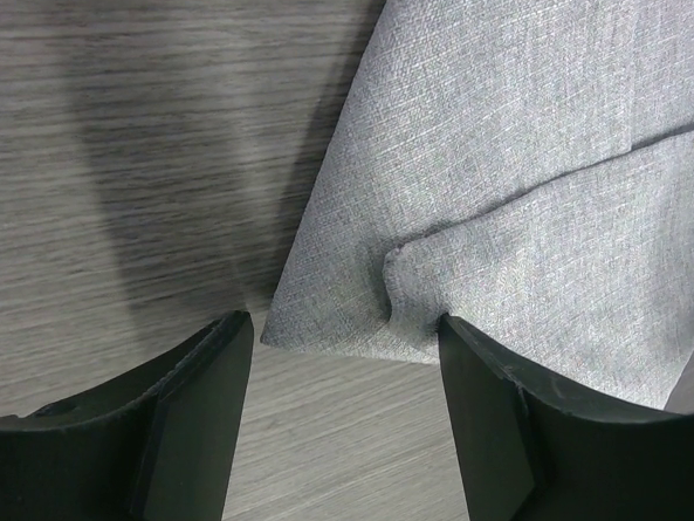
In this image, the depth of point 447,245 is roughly 5.9 inches.
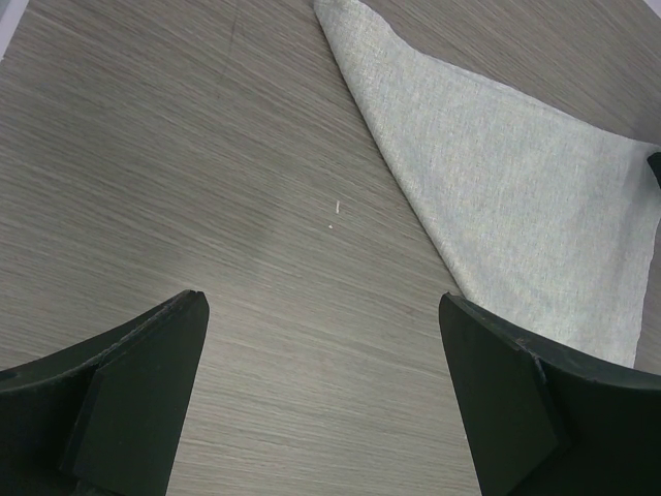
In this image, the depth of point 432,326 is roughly 15.3 inches.
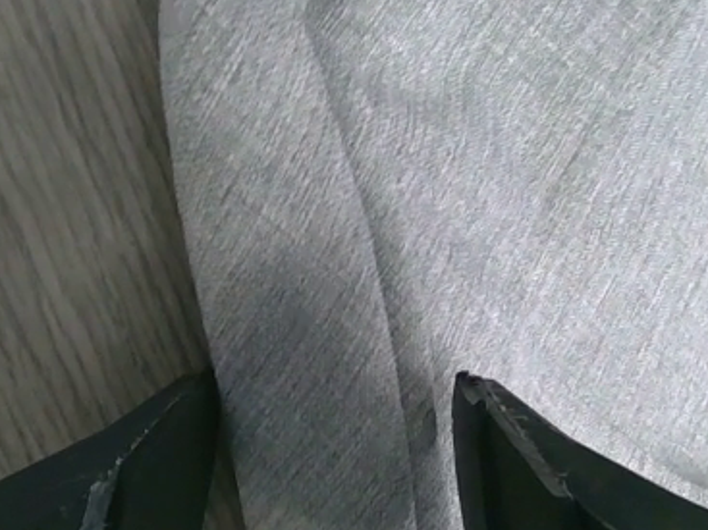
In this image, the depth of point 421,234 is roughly 6.8 inches.
